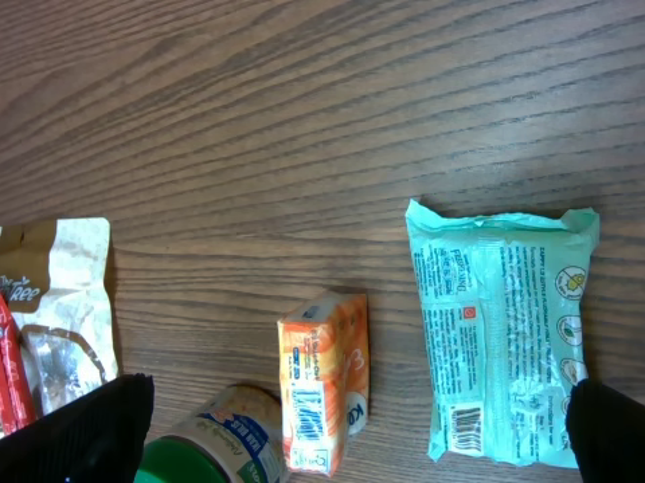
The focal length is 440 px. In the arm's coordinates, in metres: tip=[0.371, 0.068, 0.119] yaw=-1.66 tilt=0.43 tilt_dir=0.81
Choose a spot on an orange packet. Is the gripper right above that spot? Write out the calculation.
Orange packet: at (325, 328)
Where the gripper would land: (442, 283)
Offset right in the picture ≈ -0.046 m
Offset up in the picture ≈ -0.018 m
Picture right, in the arm's axes = (cos(yaw), sin(yaw)) = (cos(-1.66), sin(-1.66)) = (-0.089, -0.996)
Picture up, in the arm's axes = (-sin(yaw), cos(yaw)) = (0.996, -0.089)
Move = offset right × picture right + offset up × picture up = -0.046 × (-0.089, -0.996) + (-0.018) × (0.996, -0.089) = (-0.014, 0.047) m
Goal = tip + move = (0.371, 0.068) + (-0.014, 0.047) = (0.357, 0.115) m
Length of the move = √((-0.014)² + 0.047²) = 0.049 m
Lined up (within 0.02 m)? 0.049 ≥ 0.02, so no
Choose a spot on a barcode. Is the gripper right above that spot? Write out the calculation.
Barcode: at (465, 415)
Where the gripper would land: (442, 283)
Offset right in the picture ≈ 0.012 m
Offset up in the picture ≈ -0.061 m
Picture right, in the arm's axes = (cos(yaw), sin(yaw)) = (cos(-1.66), sin(-1.66)) = (-0.089, -0.996)
Picture up, in the arm's axes = (-sin(yaw), cos(yaw)) = (0.996, -0.089)
Move = offset right × picture right + offset up × picture up = 0.012 × (-0.089, -0.996) + (-0.061) × (0.996, -0.089) = (-0.062, -0.007) m
Goal = tip + move = (0.371, 0.068) + (-0.062, -0.007) = (0.309, 0.061) m
Length of the move = √((-0.062)² + (-0.007)²) = 0.062 m
Lined up (within 0.02 m)? 0.062 ≥ 0.02, so no
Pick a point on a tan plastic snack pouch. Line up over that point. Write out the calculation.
Tan plastic snack pouch: at (38, 260)
Where the gripper would land: (442, 283)
Offset right in the picture ≈ -0.280 m
Offset up in the picture ≈ -0.015 m (measured parallel to the ground, though from here the point appears above the landing spot)
Picture right, in the arm's axes = (cos(yaw), sin(yaw)) = (cos(-1.66), sin(-1.66)) = (-0.089, -0.996)
Picture up, in the arm's axes = (-sin(yaw), cos(yaw)) = (0.996, -0.089)
Move = offset right × picture right + offset up × picture up = -0.280 × (-0.089, -0.996) + (-0.015) × (0.996, -0.089) = (0.010, 0.280) m
Goal = tip + move = (0.371, 0.068) + (0.010, 0.280) = (0.381, 0.348) m
Length of the move = √(0.010² + 0.280²) = 0.280 m
Lined up already (within 0.02 m)? 0.280 ≥ 0.02, so no
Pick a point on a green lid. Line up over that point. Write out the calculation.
Green lid: at (175, 462)
Where the gripper would land: (442, 283)
Offset right in the picture ≈ -0.111 m
Offset up in the picture ≈ -0.084 m
Picture right, in the arm's axes = (cos(yaw), sin(yaw)) = (cos(-1.66), sin(-1.66)) = (-0.089, -0.996)
Picture up, in the arm's axes = (-sin(yaw), cos(yaw)) = (0.996, -0.089)
Move = offset right × picture right + offset up × picture up = -0.111 × (-0.089, -0.996) + (-0.084) × (0.996, -0.089) = (-0.074, 0.118) m
Goal = tip + move = (0.371, 0.068) + (-0.074, 0.118) = (0.297, 0.186) m
Length of the move = √((-0.074)² + 0.118²) = 0.139 m
Lined up already (within 0.02 m)? 0.139 ≥ 0.02, so no
